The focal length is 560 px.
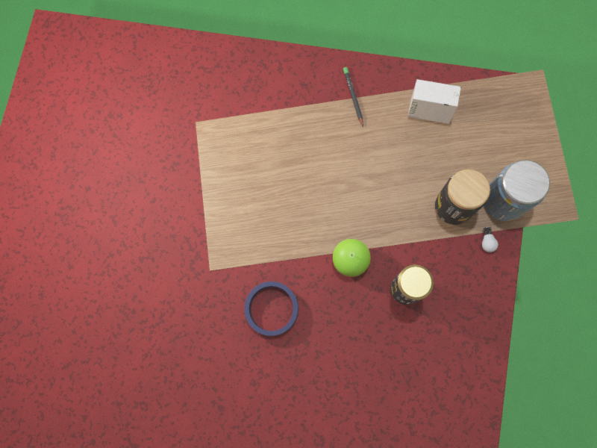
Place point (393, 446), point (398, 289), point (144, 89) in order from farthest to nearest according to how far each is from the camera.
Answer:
1. point (144, 89)
2. point (393, 446)
3. point (398, 289)

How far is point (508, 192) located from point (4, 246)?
0.891m

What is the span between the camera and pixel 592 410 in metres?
1.519

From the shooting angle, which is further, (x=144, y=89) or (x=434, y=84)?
(x=144, y=89)

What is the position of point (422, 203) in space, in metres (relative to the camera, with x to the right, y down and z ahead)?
(0.220, -0.036, 0.998)

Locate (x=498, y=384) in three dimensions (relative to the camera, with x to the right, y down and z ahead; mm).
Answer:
(332, 266, 929)

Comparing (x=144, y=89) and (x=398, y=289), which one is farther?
(x=144, y=89)

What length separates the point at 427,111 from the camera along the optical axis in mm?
991

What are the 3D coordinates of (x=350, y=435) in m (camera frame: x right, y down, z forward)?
(0.086, 0.351, 0.930)

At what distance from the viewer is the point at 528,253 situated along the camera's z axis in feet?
5.297

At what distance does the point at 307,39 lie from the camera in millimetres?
1799

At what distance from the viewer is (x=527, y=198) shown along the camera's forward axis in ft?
2.826

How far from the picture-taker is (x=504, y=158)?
3.289 ft

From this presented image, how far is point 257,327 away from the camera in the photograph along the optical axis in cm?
95.3

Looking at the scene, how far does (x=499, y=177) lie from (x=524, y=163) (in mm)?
42

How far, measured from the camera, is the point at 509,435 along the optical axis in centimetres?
152.2

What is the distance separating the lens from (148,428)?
956 mm

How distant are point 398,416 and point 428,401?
5.5 centimetres

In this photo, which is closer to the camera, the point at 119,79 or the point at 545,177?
the point at 545,177

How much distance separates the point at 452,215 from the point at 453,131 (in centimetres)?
18.4

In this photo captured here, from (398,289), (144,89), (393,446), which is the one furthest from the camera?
(144,89)

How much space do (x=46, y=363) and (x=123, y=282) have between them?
19.2cm

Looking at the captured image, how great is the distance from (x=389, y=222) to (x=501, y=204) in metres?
0.191
